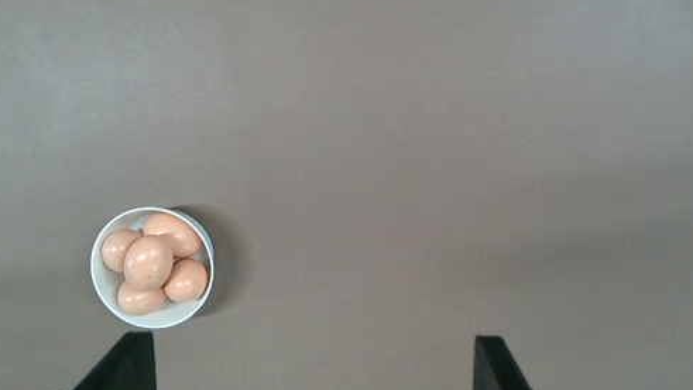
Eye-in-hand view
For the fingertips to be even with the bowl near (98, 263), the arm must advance 14 in.
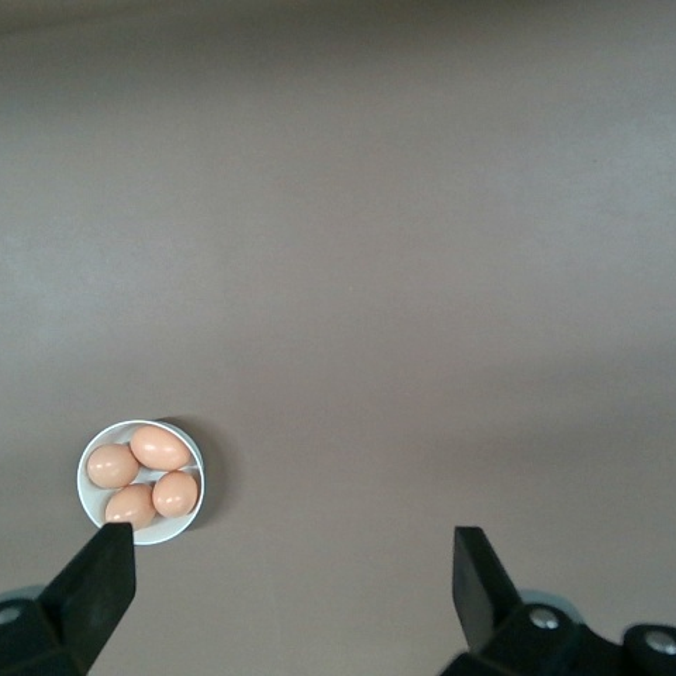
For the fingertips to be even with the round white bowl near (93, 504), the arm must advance 13 in.
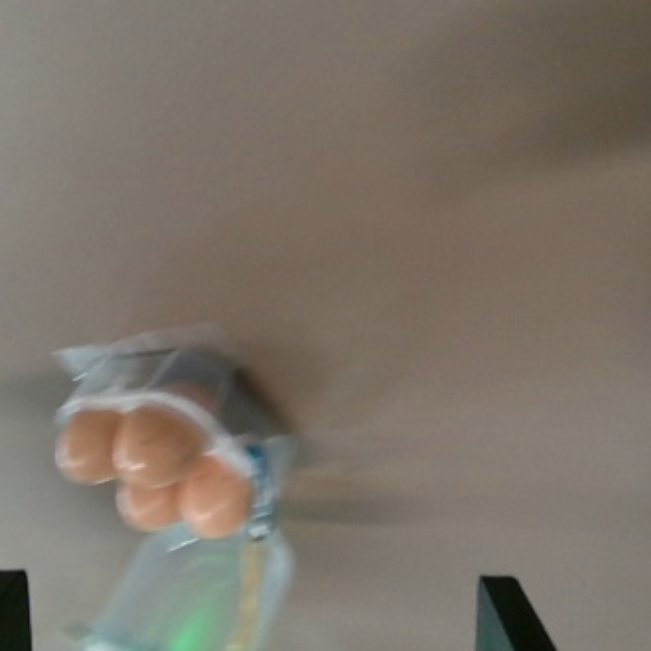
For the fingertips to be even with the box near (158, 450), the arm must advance 8 in.
